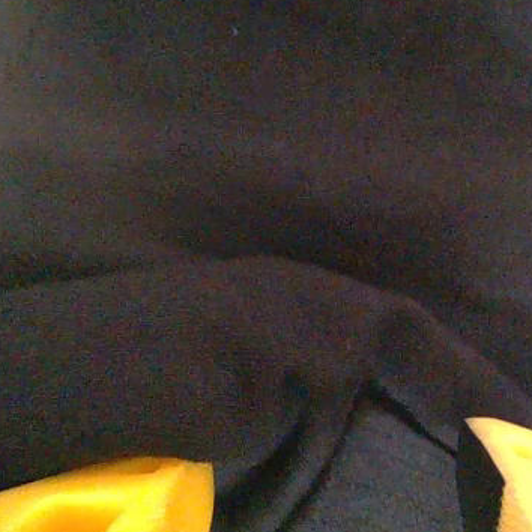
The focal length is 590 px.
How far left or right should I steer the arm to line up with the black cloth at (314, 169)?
It comes to 4 mm left.
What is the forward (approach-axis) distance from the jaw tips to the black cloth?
Approximately 34 mm.
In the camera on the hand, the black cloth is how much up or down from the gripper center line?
Nudge it 35 mm up.
